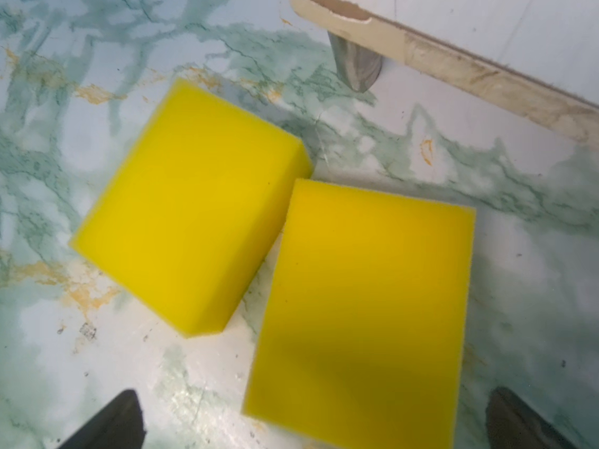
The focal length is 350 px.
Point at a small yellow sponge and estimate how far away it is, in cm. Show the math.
Pixel: (181, 228)
Edge pixels: (138, 297), (255, 116)
Span in the image = √((255 − 138)² + (297 − 116)²) = 216 px
Actual span ≈ 8.4 cm
Distance = focal length × actual span / span in the image = 350 × 8.4 / 216 = 13.6 cm
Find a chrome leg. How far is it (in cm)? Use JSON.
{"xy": [357, 61], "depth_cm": 16.0}
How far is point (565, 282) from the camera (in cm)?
14.1
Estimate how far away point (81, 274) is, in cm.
18.2
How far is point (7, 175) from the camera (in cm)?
20.8
